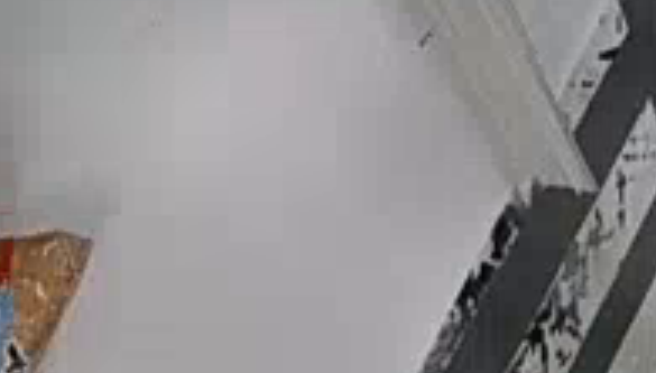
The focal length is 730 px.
Of the two, the point at (x=563, y=240) and the point at (x=237, y=179), which one is farther back?

The point at (x=563, y=240).

Give me the range from the camera to the point at (x=119, y=263). Answer in cm.

27.2 cm.

Between the point at (x=479, y=5) and the point at (x=553, y=324), what's closest to the camera?

The point at (x=479, y=5).

